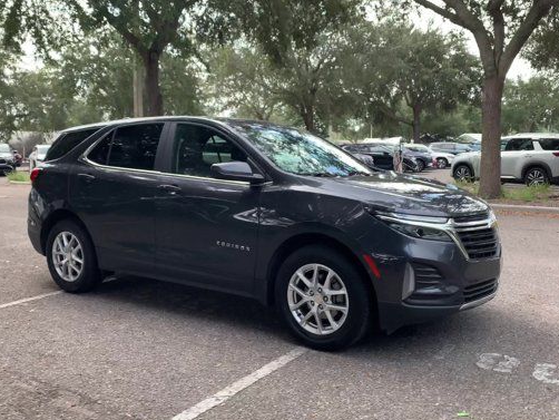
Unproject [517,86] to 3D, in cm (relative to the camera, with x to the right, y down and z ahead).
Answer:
(2495, -1297, 6341)

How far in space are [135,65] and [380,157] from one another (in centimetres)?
1131

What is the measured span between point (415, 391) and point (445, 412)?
0.31m

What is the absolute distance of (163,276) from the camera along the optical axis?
5.32m

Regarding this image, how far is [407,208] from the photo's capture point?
4.22 m

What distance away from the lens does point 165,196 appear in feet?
17.2

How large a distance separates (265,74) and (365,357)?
124 ft

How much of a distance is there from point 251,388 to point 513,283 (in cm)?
381

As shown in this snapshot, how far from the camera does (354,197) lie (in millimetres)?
4337

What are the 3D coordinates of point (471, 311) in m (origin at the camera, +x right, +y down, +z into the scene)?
(1.74, 0.92, 5.47)

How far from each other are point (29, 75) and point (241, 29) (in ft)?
137

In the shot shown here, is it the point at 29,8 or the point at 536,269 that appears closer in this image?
the point at 536,269

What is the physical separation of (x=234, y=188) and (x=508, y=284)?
335 centimetres

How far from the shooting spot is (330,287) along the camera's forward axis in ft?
14.3

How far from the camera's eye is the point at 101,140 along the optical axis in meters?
6.03

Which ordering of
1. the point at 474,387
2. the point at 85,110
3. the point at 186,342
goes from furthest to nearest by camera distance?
1. the point at 85,110
2. the point at 186,342
3. the point at 474,387

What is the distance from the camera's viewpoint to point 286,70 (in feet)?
121

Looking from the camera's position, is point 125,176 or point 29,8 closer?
point 125,176

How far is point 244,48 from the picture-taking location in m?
39.7

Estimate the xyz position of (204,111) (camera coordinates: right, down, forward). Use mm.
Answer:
(-5206, -6801, 42608)

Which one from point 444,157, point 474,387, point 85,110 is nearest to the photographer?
point 474,387

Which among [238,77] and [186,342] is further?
[238,77]

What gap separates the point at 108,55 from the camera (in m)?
35.7
